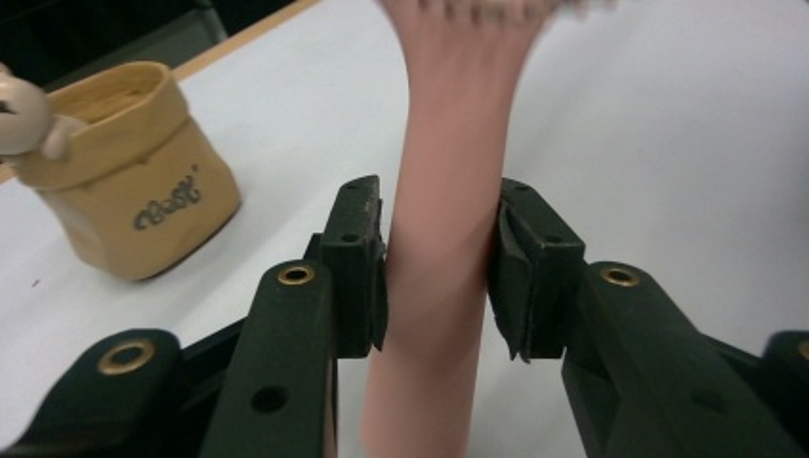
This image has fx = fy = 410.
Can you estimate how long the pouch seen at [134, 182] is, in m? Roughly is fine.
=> It's 0.10 m long.
